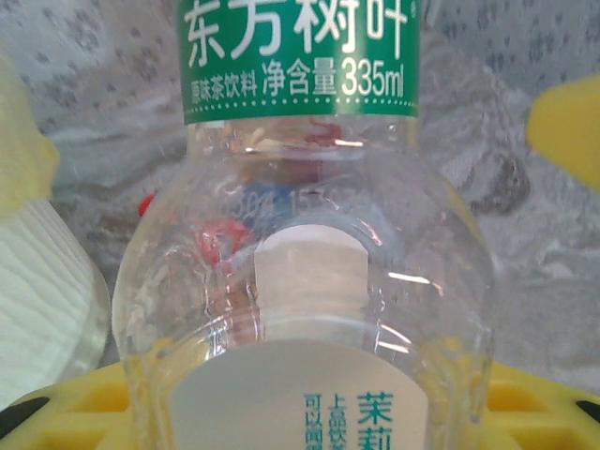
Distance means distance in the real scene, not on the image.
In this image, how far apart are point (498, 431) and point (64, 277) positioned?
294mm

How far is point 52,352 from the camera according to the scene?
261mm

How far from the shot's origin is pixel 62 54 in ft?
1.493

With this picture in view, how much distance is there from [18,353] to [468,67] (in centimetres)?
68.6

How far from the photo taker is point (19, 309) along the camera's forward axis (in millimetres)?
217

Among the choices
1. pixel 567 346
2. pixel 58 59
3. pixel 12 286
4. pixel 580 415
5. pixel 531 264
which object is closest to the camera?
pixel 580 415

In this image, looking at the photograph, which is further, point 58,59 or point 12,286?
point 58,59

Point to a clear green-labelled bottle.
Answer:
[300, 235]

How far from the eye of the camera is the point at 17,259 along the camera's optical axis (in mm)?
207

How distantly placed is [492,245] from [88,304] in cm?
41.8

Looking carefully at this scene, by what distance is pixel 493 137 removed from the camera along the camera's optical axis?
521 mm

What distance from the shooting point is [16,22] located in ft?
1.339

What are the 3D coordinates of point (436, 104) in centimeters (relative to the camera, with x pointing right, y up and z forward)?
(20.0, 18.3, 55.4)

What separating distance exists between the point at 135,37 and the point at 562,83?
656mm

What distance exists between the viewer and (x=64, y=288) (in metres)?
0.265

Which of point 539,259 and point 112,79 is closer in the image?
point 539,259

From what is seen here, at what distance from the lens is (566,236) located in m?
0.434

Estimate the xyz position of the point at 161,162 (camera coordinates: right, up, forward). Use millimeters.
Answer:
(-183, 81, 469)
